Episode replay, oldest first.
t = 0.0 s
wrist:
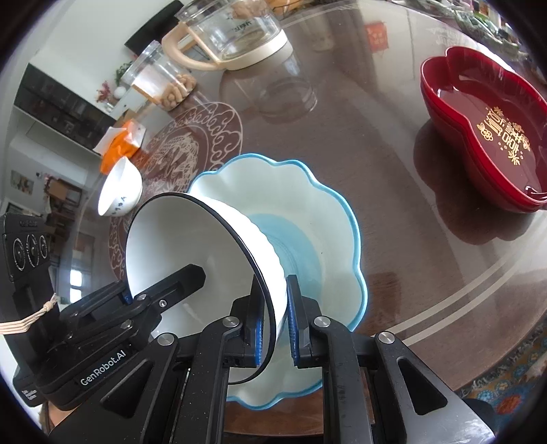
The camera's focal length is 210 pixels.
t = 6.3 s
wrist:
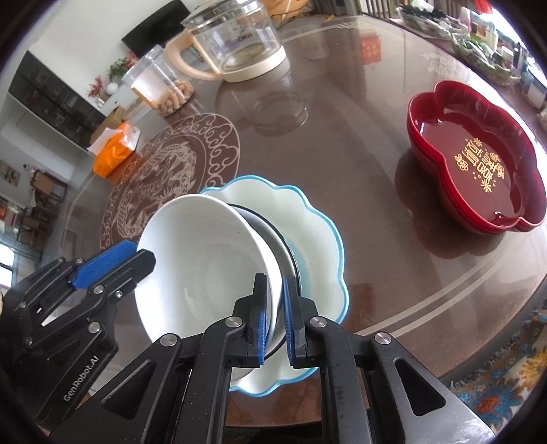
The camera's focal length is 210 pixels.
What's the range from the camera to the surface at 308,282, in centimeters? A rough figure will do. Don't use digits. Sixteen centimetres
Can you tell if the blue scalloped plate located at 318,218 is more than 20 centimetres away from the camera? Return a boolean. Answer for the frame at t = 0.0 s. False
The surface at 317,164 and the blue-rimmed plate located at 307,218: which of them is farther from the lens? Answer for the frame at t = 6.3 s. The surface at 317,164
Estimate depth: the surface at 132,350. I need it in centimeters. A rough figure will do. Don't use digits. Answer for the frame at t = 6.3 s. Twenty-three centimetres
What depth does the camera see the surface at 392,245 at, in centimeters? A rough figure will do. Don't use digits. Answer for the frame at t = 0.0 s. Fourteen centimetres
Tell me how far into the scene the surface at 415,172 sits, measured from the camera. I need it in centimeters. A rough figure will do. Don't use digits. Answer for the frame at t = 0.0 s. Fourteen centimetres
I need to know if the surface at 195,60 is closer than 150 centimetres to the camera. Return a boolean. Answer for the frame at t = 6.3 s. False
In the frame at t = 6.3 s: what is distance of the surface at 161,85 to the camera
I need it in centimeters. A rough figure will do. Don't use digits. Thirty-four centimetres
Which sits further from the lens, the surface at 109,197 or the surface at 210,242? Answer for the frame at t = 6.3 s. The surface at 109,197
